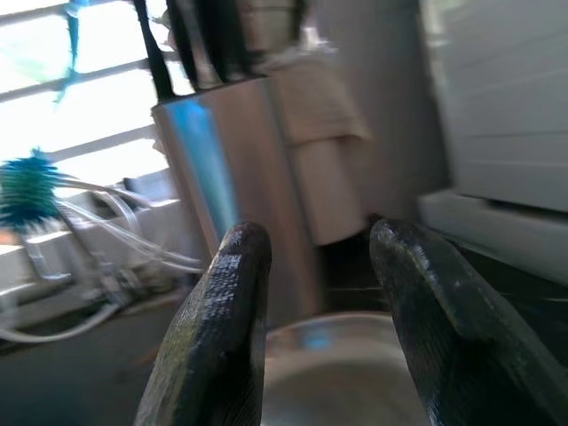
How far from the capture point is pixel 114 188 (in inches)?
22.69

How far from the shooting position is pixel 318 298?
32.4cm

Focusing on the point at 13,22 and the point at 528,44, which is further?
the point at 13,22

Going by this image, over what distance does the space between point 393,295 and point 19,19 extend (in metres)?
0.704

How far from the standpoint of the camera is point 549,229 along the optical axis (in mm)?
360

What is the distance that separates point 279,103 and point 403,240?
243 mm

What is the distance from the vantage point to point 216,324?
0.190 feet

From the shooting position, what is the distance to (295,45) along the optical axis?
17.59 inches

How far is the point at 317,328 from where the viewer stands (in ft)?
0.904

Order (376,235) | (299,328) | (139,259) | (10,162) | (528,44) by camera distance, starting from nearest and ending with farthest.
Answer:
1. (376,235)
2. (299,328)
3. (528,44)
4. (10,162)
5. (139,259)

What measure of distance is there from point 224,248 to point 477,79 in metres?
0.440

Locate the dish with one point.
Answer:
[346,374]

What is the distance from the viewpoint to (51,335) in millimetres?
529

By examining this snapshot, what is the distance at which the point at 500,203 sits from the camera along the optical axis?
1.423 ft

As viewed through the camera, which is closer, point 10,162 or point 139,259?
point 10,162

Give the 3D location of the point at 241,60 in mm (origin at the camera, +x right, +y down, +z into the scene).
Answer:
(-36, -136, 321)

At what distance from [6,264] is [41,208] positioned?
24.7 centimetres

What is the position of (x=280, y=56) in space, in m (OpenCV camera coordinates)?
(0.000, -0.194, 0.445)
